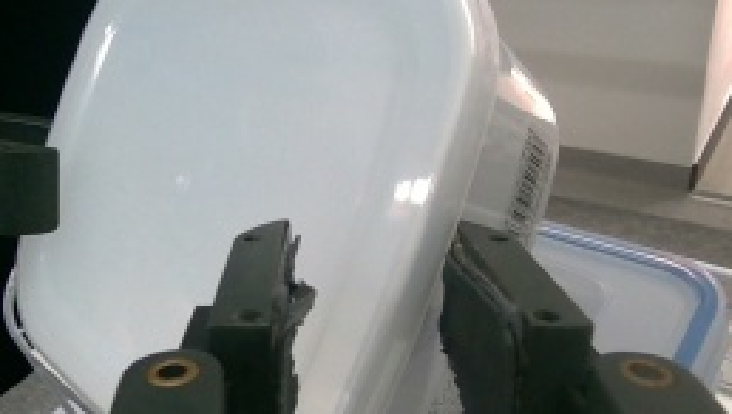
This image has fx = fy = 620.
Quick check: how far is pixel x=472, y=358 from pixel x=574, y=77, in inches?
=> about 66.0 in
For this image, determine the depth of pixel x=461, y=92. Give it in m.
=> about 0.104 m
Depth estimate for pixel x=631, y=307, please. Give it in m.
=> about 0.190 m
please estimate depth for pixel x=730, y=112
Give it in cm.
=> about 184.6 cm
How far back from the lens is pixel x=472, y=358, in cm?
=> about 8.5 cm
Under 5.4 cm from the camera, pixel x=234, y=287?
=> no
